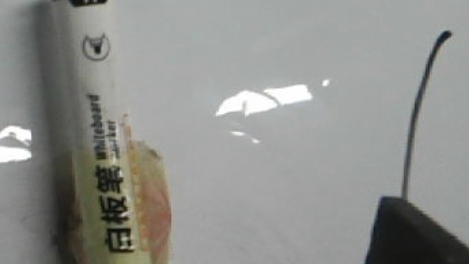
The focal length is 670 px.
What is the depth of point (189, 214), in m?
0.20
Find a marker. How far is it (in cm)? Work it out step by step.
Location: (114, 233)
Edges: (74, 186), (131, 178)
Size in the image = sqrt((131 - 74)**2 + (186 - 178)**2) = 58 px
Physical size ~ 1.5 cm
Distance = focal length * physical size / size in the image = 670 * 1.5 / 58 = 17.3 cm
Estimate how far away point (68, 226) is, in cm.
18.4
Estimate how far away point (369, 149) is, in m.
0.23
